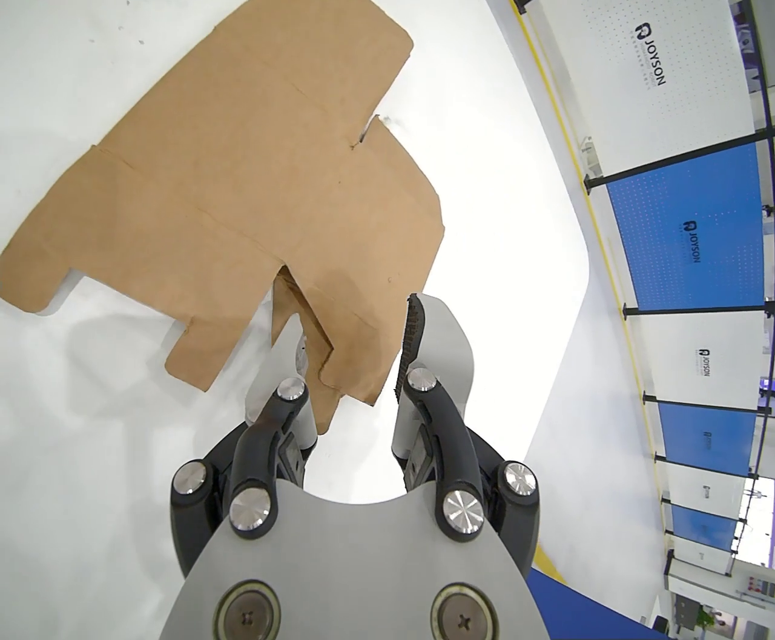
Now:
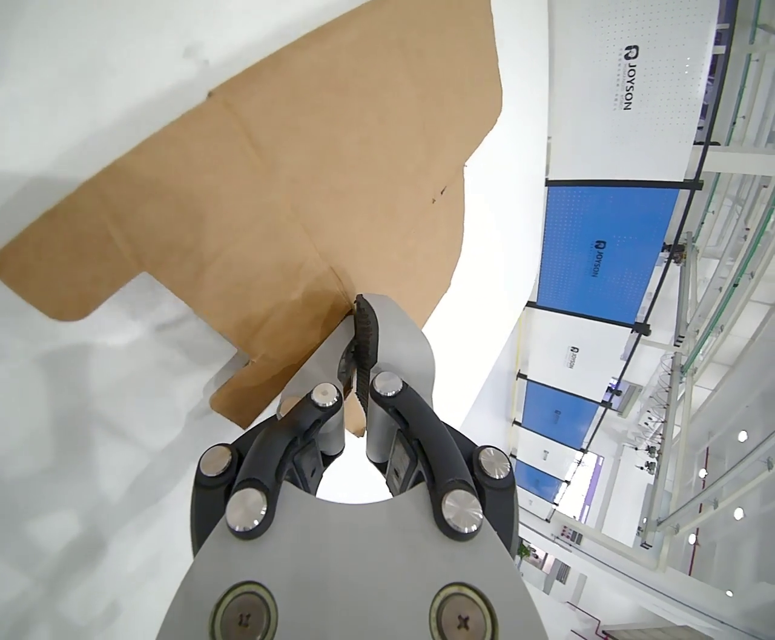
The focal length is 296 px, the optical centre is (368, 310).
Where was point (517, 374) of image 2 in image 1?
[643, 397]
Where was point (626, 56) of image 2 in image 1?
[639, 36]
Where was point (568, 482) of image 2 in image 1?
[743, 521]
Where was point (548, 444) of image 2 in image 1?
[706, 477]
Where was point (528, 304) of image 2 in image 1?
[626, 311]
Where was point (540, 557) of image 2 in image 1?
[728, 623]
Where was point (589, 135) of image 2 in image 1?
[631, 121]
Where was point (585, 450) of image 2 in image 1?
[754, 475]
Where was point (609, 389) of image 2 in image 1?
[762, 391]
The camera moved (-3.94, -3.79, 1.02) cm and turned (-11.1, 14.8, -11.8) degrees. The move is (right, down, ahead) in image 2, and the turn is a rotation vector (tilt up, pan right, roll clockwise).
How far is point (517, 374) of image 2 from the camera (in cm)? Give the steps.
Same point in image 1: (643, 397)
Lens distortion: too large to triangulate
Estimated depth ~ 364.5 cm
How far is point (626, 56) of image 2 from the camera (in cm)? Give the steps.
Same point in image 1: (639, 36)
Lens distortion: too large to triangulate
Estimated depth ~ 158.0 cm
